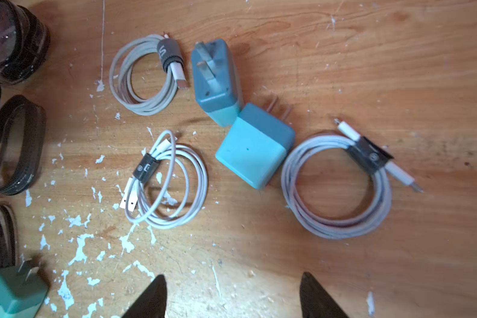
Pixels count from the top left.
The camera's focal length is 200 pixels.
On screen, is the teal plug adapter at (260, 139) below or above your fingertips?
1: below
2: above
2
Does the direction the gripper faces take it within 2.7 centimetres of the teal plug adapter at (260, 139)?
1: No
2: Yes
1
